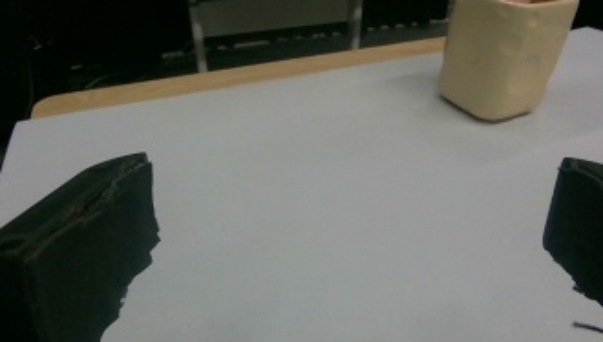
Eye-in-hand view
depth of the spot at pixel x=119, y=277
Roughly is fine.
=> Approximately 8 cm
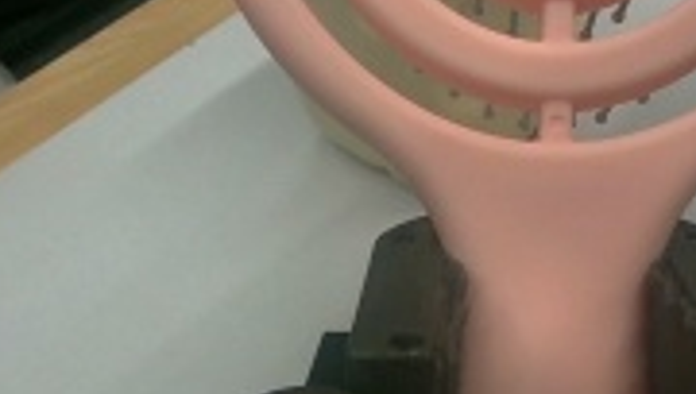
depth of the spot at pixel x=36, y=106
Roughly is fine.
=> Approximately 42 cm
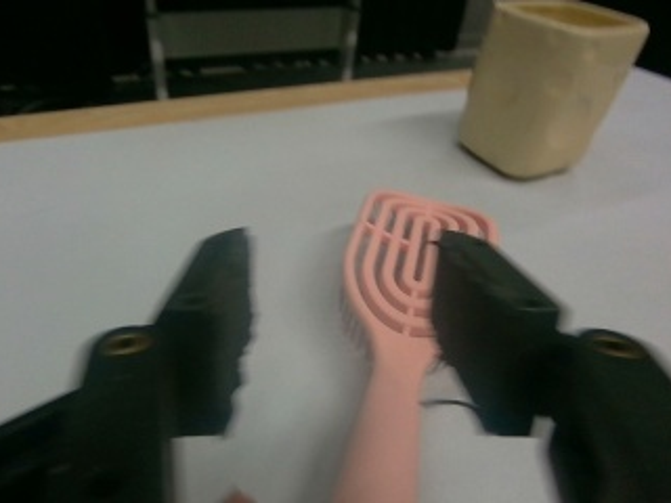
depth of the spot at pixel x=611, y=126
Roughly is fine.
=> Approximately 47 cm
